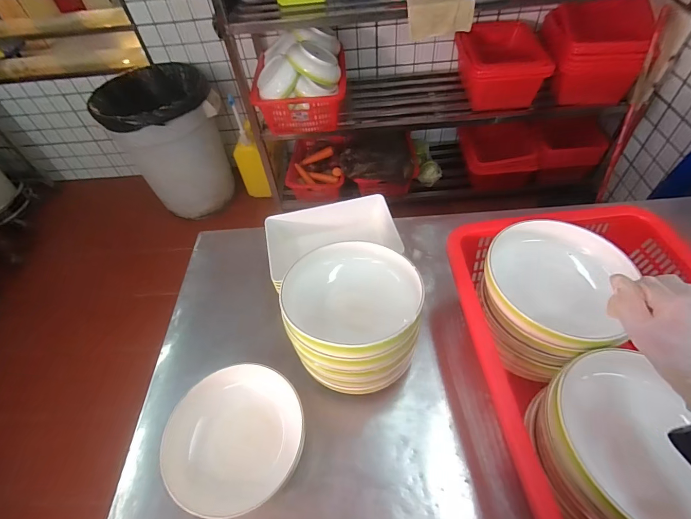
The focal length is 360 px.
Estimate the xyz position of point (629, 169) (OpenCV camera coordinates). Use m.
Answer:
(1.378, -0.438, 1.751)

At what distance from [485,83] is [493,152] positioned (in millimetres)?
463

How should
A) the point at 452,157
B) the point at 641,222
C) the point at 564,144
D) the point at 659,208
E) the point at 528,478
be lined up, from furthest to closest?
the point at 452,157 > the point at 564,144 > the point at 659,208 > the point at 641,222 > the point at 528,478

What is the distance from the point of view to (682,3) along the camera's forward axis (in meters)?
1.396

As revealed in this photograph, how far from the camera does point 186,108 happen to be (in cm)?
170.2

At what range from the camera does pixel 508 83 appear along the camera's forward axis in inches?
63.10

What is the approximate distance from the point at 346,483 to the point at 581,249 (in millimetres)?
582

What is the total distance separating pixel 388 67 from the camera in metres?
1.969

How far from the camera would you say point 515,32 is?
179.5 centimetres

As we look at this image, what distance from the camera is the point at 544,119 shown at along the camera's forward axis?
1804mm

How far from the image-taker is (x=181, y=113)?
5.596ft

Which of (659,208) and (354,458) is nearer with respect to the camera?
(354,458)

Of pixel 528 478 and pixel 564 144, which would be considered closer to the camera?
pixel 528 478

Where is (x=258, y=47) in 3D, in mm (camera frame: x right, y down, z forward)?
(-435, -1059, 1800)

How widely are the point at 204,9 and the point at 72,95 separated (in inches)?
38.93

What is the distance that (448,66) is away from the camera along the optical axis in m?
1.953

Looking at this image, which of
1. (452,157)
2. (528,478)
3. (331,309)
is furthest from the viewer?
(452,157)

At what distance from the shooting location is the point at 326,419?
68.4 centimetres

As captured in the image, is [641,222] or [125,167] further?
[125,167]

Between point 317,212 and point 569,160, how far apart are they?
1.645 m

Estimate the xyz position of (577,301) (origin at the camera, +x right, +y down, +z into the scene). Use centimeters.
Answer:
(40.8, 7.4, 63.5)

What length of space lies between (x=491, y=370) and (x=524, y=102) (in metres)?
1.575

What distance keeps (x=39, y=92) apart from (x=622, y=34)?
307.5 cm
